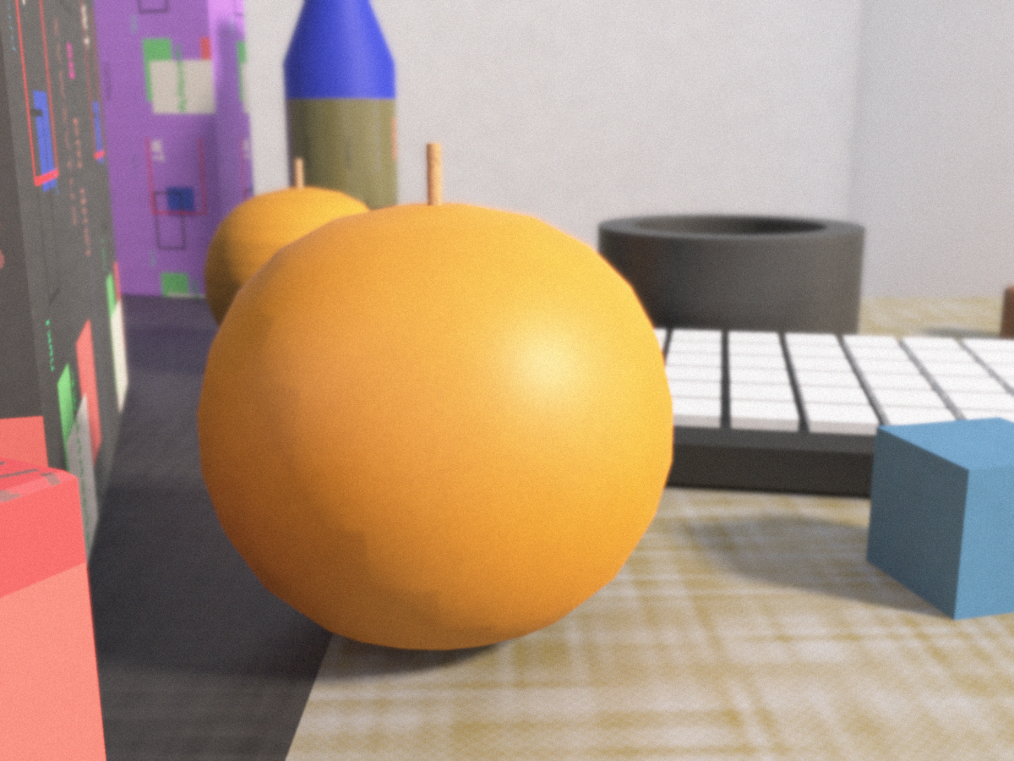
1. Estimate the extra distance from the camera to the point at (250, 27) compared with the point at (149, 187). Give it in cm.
With the point at (149, 187) set to zero depth, the point at (250, 27) sits at 244.9 cm.
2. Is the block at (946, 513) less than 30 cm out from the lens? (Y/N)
Y.
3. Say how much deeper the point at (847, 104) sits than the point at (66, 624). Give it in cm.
Behind the point at (66, 624), at a greater camera distance, sits the point at (847, 104), by 364.5 cm.
